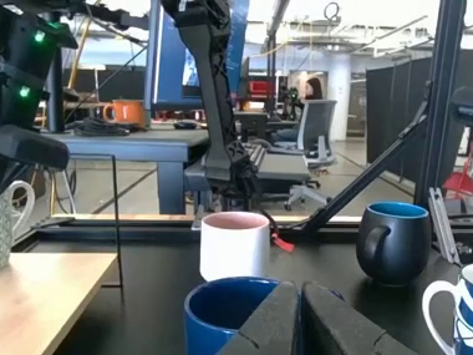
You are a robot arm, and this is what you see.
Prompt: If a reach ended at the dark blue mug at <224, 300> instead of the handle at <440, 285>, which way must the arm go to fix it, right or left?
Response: right

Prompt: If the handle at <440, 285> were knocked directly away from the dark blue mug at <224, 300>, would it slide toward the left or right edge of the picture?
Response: right

